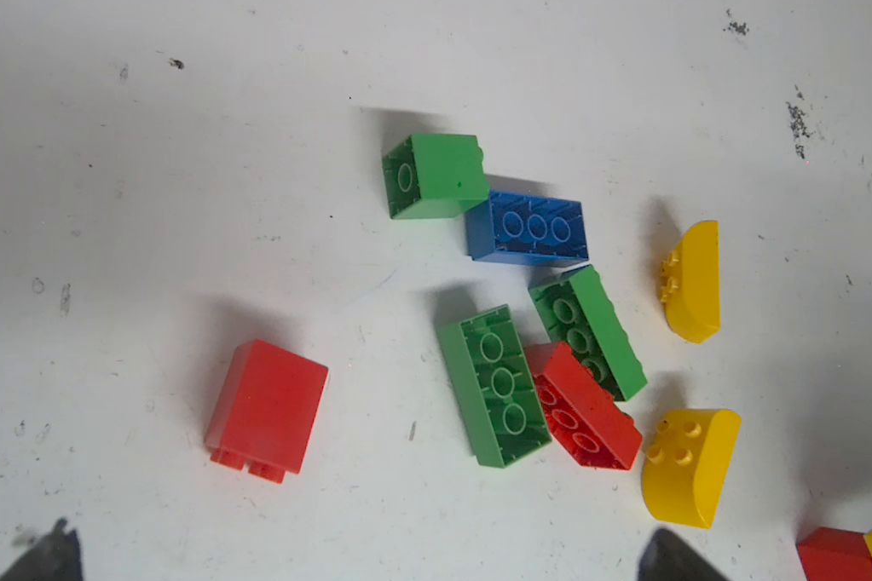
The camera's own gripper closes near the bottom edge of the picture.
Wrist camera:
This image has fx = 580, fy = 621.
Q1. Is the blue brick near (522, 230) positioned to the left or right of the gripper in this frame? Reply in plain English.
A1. Relative to my fingers, the blue brick near (522, 230) is on my right.

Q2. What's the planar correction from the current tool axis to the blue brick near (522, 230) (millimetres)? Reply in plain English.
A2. In the gripper frame, pointing the fingers straight at the blue brick near (522, 230) calls for a shift of 86 mm to the right and 45 mm down.

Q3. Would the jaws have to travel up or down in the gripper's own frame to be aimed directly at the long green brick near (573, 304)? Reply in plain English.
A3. To aim directly at the long green brick near (573, 304), the end effector must shift, in its own frame, down.

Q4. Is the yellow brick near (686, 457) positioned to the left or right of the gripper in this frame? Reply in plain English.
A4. Relative to my fingers, the yellow brick near (686, 457) is on my right.

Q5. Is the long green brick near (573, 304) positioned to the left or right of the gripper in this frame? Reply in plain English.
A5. Relative to my fingers, the long green brick near (573, 304) is on my right.

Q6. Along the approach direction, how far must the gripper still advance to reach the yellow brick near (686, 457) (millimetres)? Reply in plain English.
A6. The remaining forward travel before the fingers are even with the yellow brick near (686, 457) is 154 mm.

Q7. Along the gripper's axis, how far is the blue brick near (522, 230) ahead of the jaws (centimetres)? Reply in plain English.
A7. Along where the gripper points, the separation between its tips and the blue brick near (522, 230) is 20.3 cm.

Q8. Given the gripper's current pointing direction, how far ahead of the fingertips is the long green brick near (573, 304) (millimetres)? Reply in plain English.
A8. The remaining forward travel before the fingers are even with the long green brick near (573, 304) is 186 mm.

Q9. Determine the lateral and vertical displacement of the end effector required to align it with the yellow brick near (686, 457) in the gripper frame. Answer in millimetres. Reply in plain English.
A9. The sideways and vertical offset from the gripper's axis to the yellow brick near (686, 457) is 172 mm to the right and 145 mm down.

